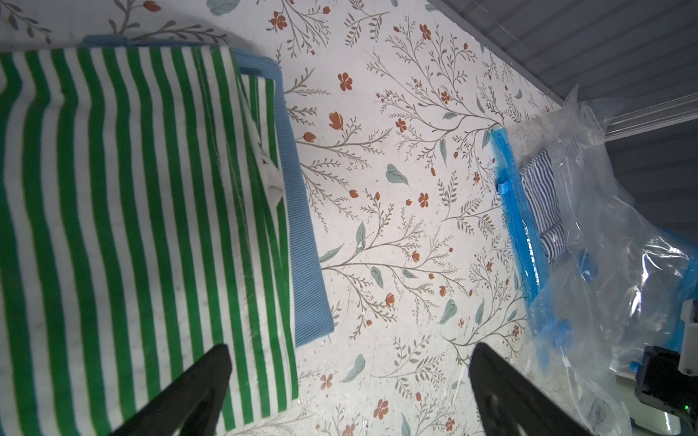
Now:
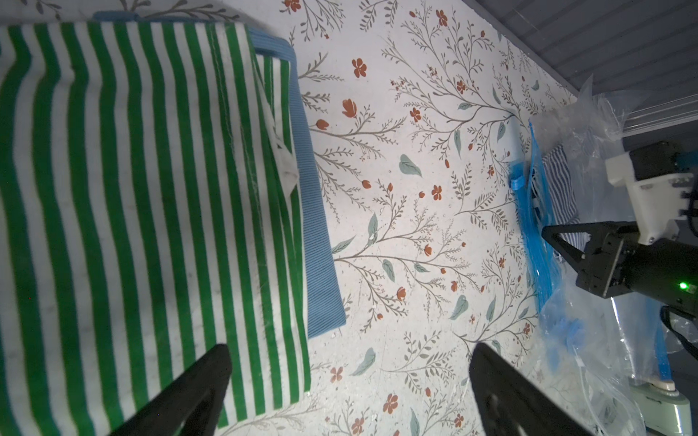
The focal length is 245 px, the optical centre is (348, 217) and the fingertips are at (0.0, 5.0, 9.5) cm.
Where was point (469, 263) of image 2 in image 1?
[457, 268]
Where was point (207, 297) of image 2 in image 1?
[194, 309]
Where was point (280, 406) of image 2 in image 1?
[268, 415]
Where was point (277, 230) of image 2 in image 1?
[263, 242]
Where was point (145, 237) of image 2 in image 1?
[133, 253]
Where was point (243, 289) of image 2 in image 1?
[229, 300]
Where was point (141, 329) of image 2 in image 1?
[129, 343]
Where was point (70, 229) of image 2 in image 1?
[59, 248]
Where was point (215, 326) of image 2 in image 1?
[203, 337]
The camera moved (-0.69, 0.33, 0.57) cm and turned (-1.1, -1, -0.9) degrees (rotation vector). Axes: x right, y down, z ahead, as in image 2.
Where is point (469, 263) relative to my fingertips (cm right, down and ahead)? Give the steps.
Same point in image 1: (457, 268)
Lens distortion: small
Without the rotation = (457, 268) rotated by (1.1, 1, 0.9) degrees = (461, 265)
Disparity in x = 461 − 469 = -8 px, too small to triangulate
Depth ≈ 28.9 cm
Right of the camera ≈ 14.2 cm
Down from the camera ≈ 5.1 cm
Offset = (right, down, depth) − fingertips = (14.2, 5.1, 28.9) − (0.0, 5.0, 9.5) = (14.2, 0.1, 19.4) cm
Is that point where the fingertips would close? no
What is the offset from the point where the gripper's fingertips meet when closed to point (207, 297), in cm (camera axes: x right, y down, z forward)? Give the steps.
Same point in image 1: (194, 309)
Lens distortion: small
Without the rotation = (194, 309) rotated by (1.1, 1, 0.9) degrees = (200, 300)
Disparity in x = 200 − 207 = -7 px, too small to triangulate
Depth ≈ 12.0 cm
Right of the camera ≈ -6.9 cm
Down from the camera ≈ 3.7 cm
Offset = (right, down, depth) − fingertips = (-6.9, 3.7, 12.0) − (0.0, 5.0, 9.5) = (-6.9, -1.3, 2.5) cm
Is that point where the fingertips would close? no
